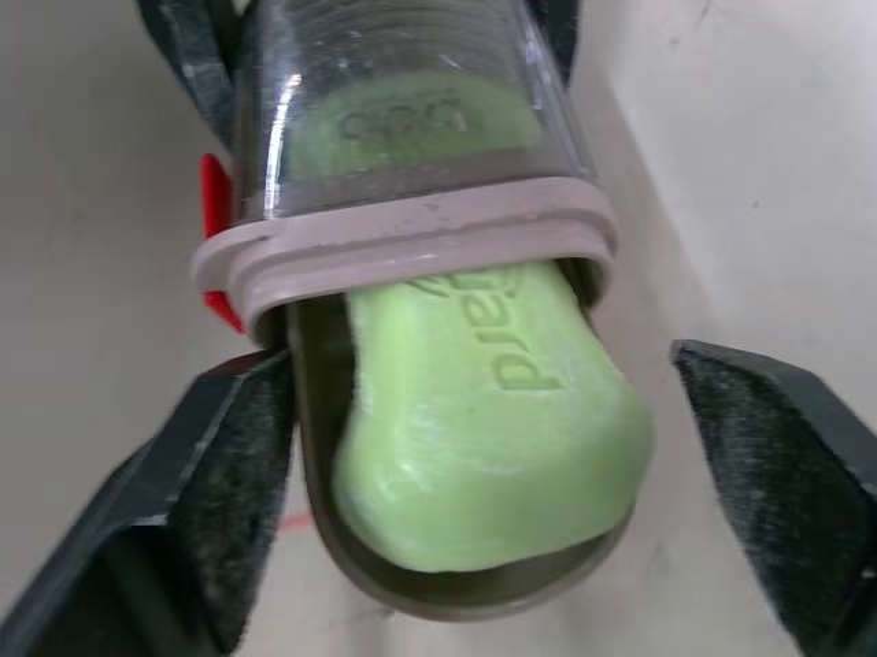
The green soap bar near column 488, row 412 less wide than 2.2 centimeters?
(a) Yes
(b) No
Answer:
b
